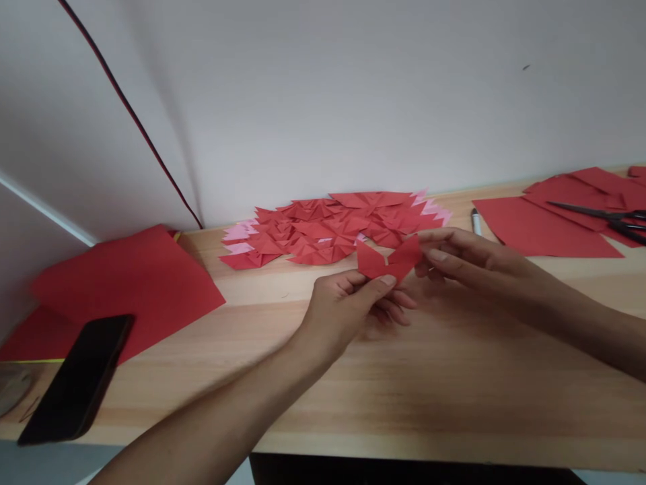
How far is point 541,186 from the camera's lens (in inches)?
14.95

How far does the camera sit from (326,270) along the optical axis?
1.036 ft

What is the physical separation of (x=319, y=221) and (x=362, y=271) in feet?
0.533

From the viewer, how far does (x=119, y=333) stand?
0.894ft

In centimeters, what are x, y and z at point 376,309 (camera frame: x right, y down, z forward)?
(5.6, 9.4, 23.6)

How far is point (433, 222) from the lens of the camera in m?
0.339

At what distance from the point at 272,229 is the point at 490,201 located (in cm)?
35.6

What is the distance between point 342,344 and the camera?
0.180 meters

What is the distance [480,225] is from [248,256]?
0.353m

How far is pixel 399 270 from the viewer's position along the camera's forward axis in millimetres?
226

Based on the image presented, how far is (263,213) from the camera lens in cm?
38.7

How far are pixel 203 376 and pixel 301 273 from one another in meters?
0.196

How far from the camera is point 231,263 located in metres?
0.342

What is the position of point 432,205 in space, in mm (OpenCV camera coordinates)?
(177, -79, 372)

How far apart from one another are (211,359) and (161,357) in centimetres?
7.3

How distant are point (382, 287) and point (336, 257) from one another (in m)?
0.119

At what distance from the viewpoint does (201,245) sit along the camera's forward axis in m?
0.400

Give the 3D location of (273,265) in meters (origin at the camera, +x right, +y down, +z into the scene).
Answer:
(-0.080, 0.048, 0.333)
